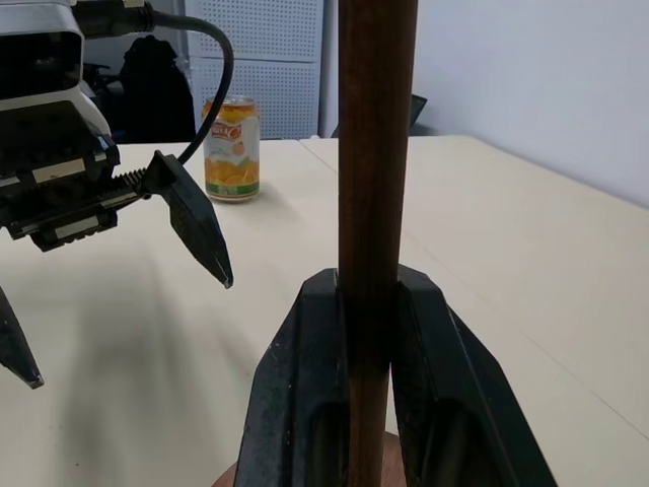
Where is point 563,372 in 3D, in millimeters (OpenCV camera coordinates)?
(161, 85, 263)

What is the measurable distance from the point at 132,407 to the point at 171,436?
32mm

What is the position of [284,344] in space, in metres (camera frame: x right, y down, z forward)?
(-0.006, 0.017, 0.070)

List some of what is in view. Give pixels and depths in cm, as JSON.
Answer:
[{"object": "rod", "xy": [377, 151], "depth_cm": 7.0}]

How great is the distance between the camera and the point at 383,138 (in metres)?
0.069

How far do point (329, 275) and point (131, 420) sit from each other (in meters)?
0.184

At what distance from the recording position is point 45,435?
0.203 m

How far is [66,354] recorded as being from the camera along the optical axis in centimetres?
25.0

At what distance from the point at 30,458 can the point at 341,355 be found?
8.31 inches

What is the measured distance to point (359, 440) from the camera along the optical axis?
9.6cm

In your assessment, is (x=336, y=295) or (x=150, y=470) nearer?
(x=336, y=295)

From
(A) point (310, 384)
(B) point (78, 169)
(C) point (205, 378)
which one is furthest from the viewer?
(C) point (205, 378)

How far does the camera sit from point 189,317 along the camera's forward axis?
0.938 ft

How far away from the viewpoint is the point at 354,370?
87 millimetres

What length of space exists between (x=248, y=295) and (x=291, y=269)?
0.050 meters

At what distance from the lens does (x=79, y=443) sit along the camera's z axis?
0.656ft

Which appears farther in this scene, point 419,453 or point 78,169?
point 78,169

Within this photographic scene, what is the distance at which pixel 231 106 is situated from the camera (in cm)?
40.7
